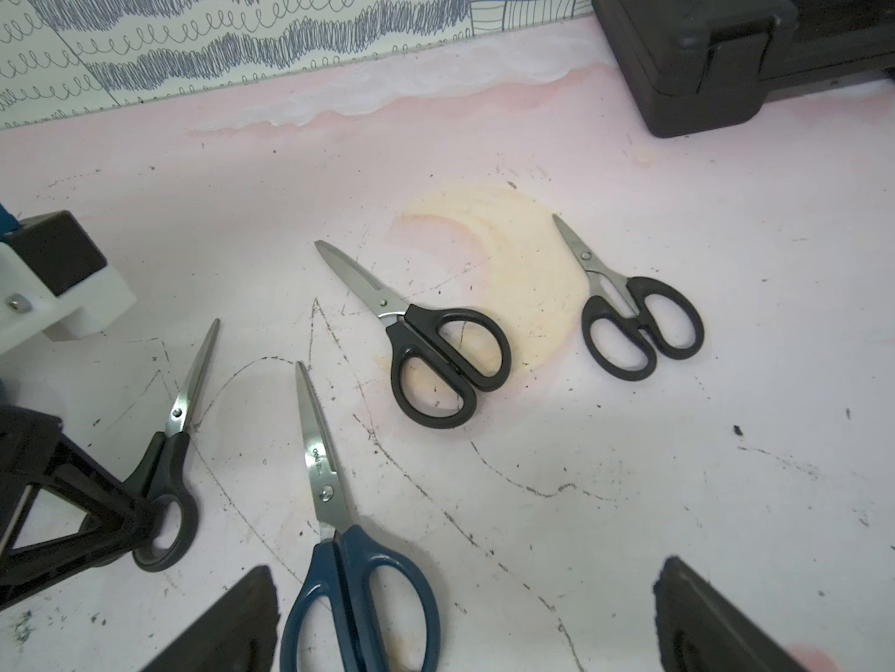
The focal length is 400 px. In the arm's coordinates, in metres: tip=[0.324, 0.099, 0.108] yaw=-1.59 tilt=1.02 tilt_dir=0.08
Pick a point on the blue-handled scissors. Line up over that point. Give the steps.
Blue-handled scissors: pixel (352, 625)
Where the gripper would land: (496, 599)
Gap right in the picture ≈ -0.061 m
Gap up in the picture ≈ -0.010 m
Picture right, in the arm's axes = (cos(yaw), sin(yaw)) = (cos(-1.59), sin(-1.59)) = (-0.019, -1.000)
Picture up, in the arm's axes = (-sin(yaw), cos(yaw)) = (1.000, -0.019)
Move = gap right × picture right + gap up × picture up = -0.061 × (-0.019, -1.000) + (-0.010) × (1.000, -0.019) = (-0.009, 0.061) m
Target = tip + move = (0.324, 0.099) + (-0.009, 0.061) = (0.315, 0.160) m
Length of the move = √((-0.009)² + 0.061²) = 0.062 m
Lined up before the move (within 0.02 m)? 0.062 ≥ 0.02, so no
